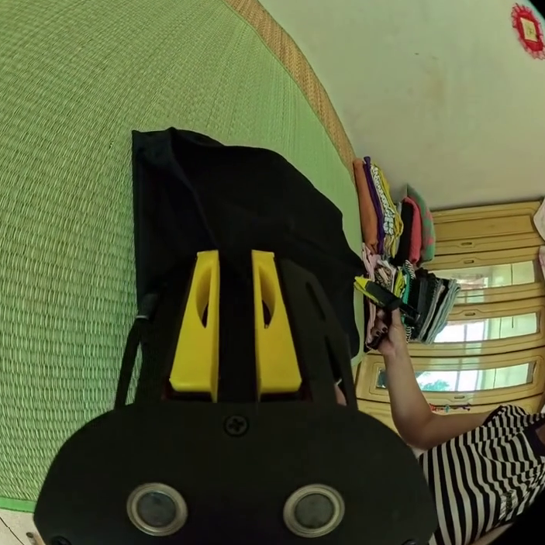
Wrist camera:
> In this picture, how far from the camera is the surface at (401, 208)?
142.1 cm
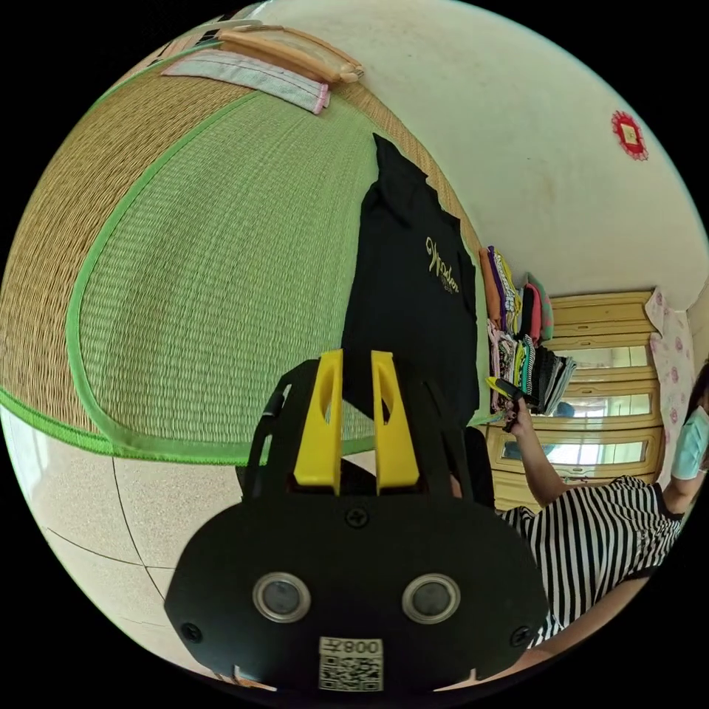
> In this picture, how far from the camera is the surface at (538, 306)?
119.7 cm
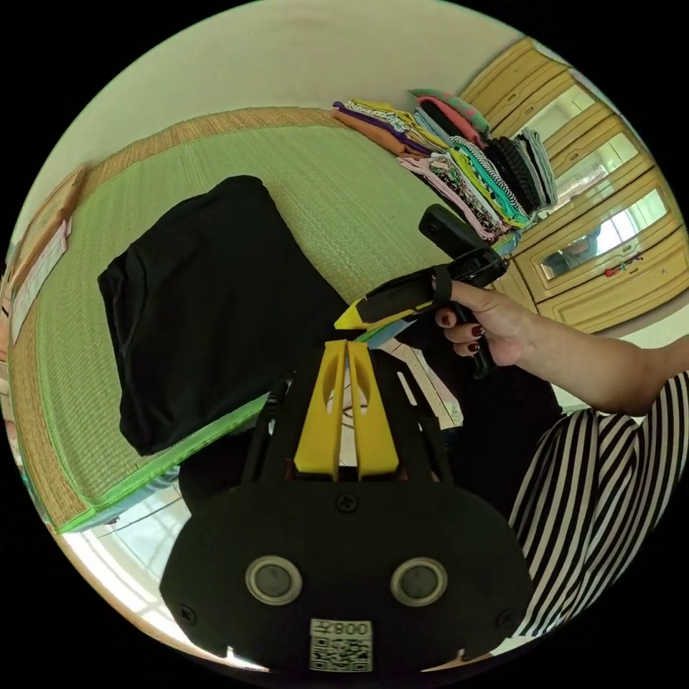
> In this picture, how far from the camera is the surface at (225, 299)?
28.5 cm
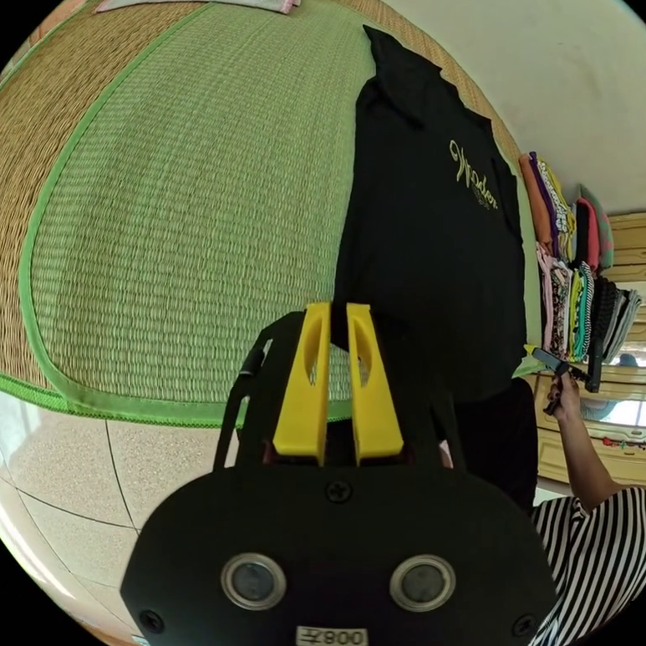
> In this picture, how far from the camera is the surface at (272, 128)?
19.5 cm
